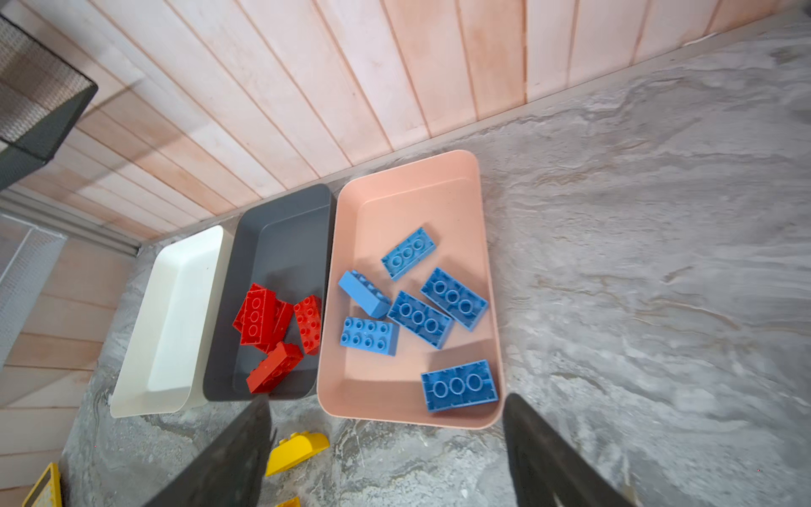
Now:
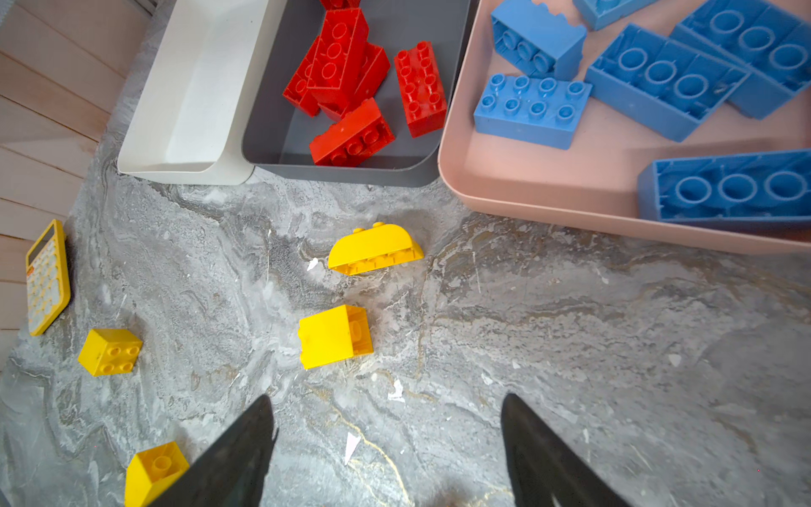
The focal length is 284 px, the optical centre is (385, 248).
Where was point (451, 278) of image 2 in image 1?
[347, 459]
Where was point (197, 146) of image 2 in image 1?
[173, 374]
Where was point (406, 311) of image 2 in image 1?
[323, 492]
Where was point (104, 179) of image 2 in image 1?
[96, 411]
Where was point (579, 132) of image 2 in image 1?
[398, 346]
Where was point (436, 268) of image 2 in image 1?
[337, 452]
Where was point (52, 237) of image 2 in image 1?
[48, 482]
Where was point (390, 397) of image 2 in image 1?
out of view
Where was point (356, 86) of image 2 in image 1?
[273, 332]
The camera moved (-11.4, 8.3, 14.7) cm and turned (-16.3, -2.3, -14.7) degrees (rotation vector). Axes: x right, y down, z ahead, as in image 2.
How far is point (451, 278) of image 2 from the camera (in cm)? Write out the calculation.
In image 1: (347, 459)
Lens distortion: small, but non-square pixels can throw off triangulation
Depth by eye ~ 19.9 cm
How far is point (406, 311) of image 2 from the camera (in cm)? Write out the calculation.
In image 1: (323, 492)
Lens distortion: small, but non-square pixels can throw off triangulation
Depth by eye ~ 20.6 cm
